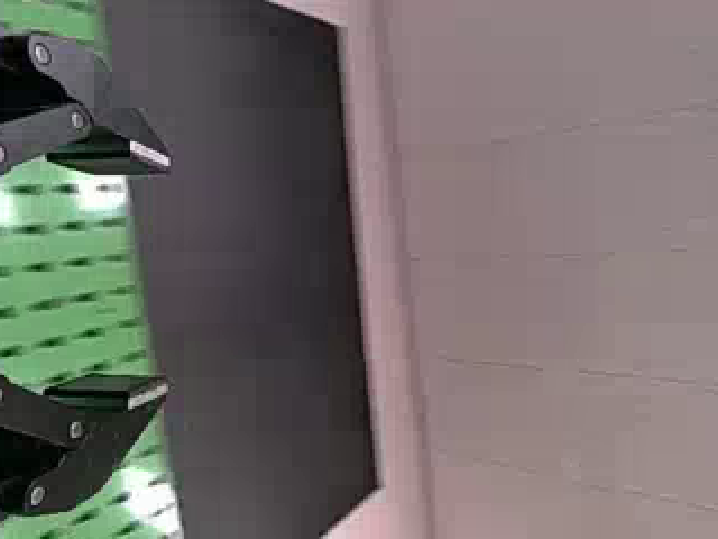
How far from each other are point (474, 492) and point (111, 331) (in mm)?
1168

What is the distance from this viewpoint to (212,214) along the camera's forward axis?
903mm

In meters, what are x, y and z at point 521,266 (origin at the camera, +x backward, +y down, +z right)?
(-1.239, -0.009, 0.421)

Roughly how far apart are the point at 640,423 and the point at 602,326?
0.242m

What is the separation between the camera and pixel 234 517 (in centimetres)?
94.6

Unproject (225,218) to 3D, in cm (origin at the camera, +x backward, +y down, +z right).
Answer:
(-92.7, -9.6, -25.3)

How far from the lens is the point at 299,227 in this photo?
107.9 cm

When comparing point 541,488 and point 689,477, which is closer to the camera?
point 689,477

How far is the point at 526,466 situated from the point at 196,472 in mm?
890

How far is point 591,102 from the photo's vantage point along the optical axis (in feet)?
3.547

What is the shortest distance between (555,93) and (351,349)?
78.8 centimetres

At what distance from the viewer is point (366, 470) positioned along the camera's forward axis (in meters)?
1.273

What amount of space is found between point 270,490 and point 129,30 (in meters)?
0.897

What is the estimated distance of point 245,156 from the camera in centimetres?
96.3

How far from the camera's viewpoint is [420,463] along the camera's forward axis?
151.4 cm

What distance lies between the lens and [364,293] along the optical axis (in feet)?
4.303

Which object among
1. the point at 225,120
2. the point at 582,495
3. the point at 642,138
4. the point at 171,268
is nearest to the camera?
the point at 171,268

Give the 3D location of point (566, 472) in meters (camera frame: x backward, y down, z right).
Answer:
(-1.246, 0.534, 0.546)

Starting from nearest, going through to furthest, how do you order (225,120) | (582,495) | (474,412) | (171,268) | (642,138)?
(171,268) → (225,120) → (642,138) → (582,495) → (474,412)

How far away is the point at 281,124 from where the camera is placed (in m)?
1.036

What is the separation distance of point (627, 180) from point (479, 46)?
499 millimetres

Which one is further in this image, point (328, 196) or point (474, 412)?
point (474, 412)
